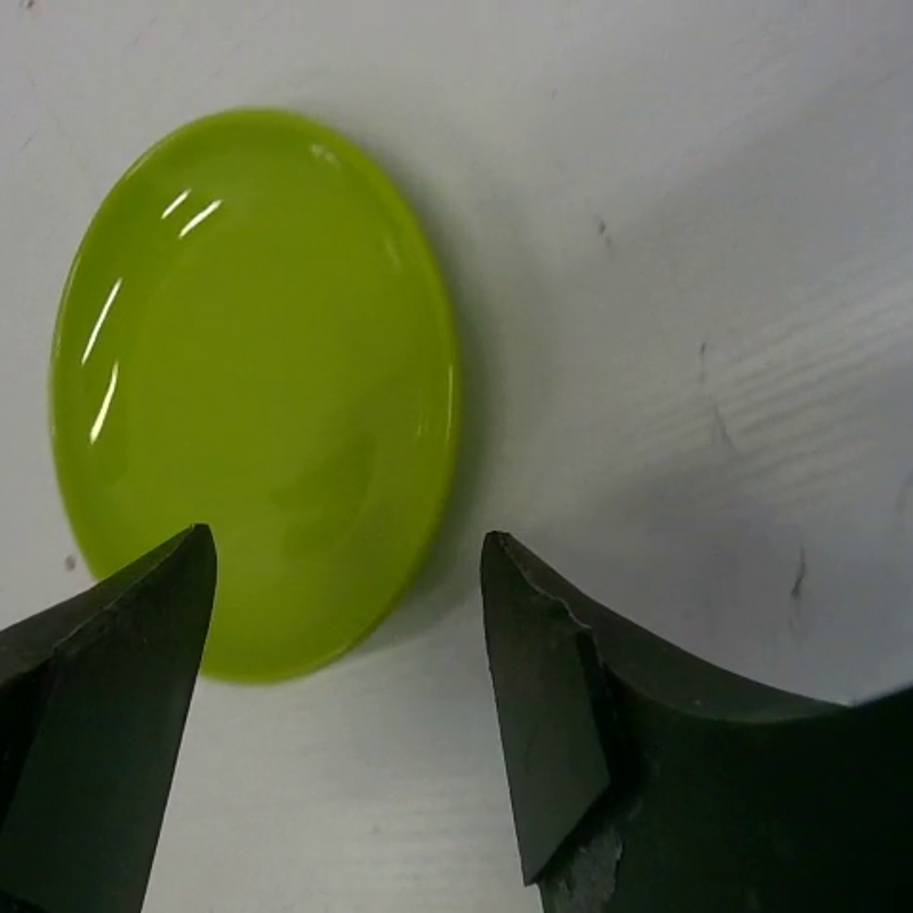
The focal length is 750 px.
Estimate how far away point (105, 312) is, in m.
0.231
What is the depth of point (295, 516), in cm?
19.9
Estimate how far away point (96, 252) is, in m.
0.226
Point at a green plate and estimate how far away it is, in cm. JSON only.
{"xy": [255, 350], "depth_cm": 20.5}
